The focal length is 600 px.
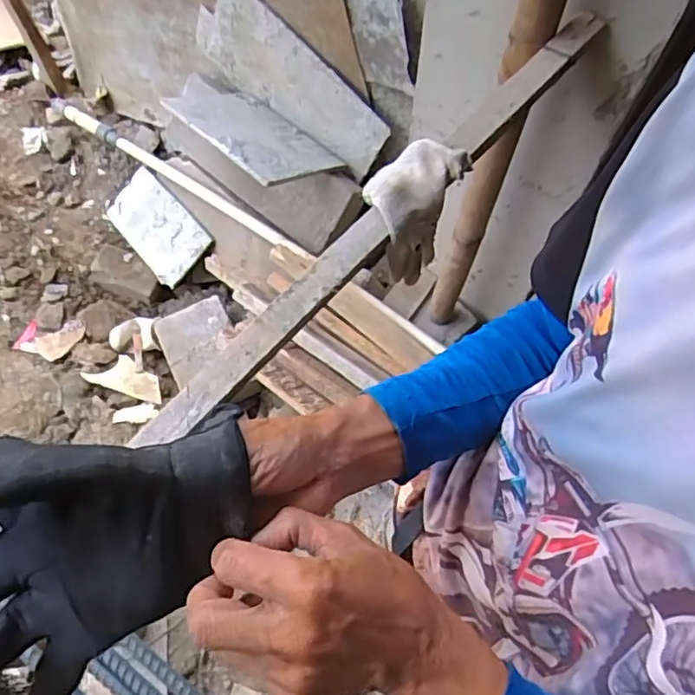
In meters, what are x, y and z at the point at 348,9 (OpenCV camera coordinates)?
(0.003, -0.708, 1.268)

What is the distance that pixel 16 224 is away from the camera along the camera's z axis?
179.6 cm

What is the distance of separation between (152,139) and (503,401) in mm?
1804

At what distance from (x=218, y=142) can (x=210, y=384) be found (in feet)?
3.025

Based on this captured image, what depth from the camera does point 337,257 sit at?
2.217 ft

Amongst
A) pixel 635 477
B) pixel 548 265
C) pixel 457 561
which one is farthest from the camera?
pixel 457 561

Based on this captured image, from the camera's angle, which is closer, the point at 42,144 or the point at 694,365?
the point at 694,365

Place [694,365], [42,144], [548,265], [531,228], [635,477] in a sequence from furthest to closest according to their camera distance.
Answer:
[42,144], [531,228], [548,265], [635,477], [694,365]

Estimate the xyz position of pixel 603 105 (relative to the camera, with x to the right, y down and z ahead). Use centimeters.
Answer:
(38.0, -35.9, 89.6)

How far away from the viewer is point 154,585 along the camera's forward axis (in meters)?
0.322

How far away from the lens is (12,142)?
6.273 ft

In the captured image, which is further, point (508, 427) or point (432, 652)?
point (508, 427)

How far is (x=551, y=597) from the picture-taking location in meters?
0.367

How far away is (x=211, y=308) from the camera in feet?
5.467

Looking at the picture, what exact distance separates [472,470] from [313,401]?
919mm

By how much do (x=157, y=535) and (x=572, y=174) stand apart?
3.042ft

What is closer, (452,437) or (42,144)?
(452,437)

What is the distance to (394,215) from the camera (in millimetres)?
693

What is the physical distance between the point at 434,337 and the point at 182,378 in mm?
673

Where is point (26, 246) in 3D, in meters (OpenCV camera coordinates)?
(-0.940, -0.295, 1.768)

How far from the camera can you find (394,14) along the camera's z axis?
46.56 inches

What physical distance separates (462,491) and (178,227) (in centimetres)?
144.8

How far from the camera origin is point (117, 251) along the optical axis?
5.825 feet
